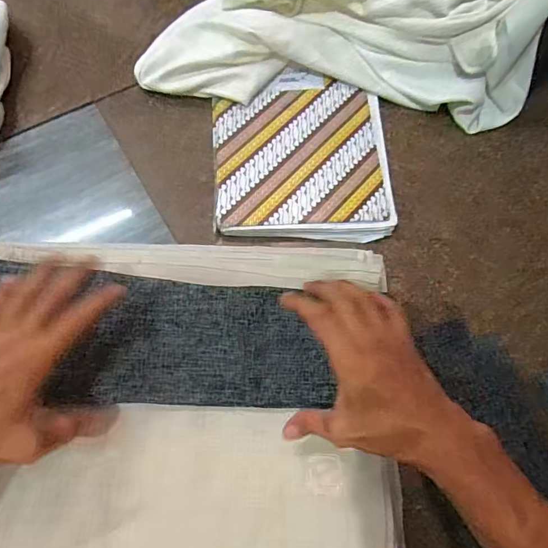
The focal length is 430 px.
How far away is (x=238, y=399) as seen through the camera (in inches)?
15.65

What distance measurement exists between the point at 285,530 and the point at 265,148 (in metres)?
0.419

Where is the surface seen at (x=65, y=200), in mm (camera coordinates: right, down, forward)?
(-255, -90, 527)

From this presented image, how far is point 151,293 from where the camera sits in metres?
0.417

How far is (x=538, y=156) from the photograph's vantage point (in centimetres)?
59.6

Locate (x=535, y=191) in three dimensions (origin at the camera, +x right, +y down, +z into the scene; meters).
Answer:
(0.343, -0.108, 0.570)

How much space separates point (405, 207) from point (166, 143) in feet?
1.044

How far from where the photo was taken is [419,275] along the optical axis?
1.698 ft

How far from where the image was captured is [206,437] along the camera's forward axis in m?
0.389

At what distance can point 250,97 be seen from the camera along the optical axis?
0.571 metres

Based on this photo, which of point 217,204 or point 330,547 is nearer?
point 330,547

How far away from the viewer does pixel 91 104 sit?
0.581m

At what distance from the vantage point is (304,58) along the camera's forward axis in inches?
23.04

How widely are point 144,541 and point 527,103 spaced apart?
67.7 cm

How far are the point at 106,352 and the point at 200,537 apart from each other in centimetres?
17.9

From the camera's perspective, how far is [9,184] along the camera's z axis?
53.2 cm

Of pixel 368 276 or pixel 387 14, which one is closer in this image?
pixel 368 276

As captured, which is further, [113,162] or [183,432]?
[113,162]

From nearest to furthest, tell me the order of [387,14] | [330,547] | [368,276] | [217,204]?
[330,547], [368,276], [217,204], [387,14]

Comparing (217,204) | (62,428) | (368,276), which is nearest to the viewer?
(62,428)

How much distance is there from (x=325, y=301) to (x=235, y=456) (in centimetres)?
16.2

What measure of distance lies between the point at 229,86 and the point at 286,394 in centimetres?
40.3

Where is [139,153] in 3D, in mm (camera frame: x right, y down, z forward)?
(-173, -155, 554)
